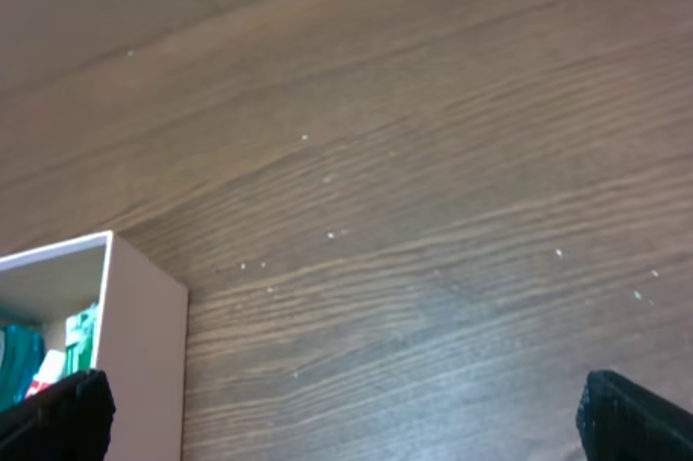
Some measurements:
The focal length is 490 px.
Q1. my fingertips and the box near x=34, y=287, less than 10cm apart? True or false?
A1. false

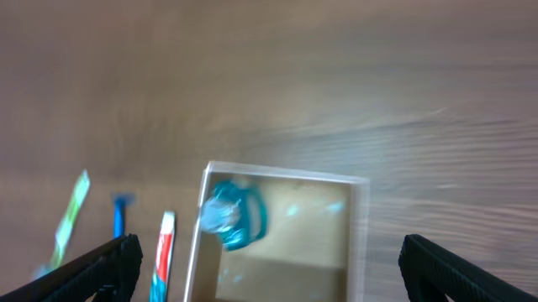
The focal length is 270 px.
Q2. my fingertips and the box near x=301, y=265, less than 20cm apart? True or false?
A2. false

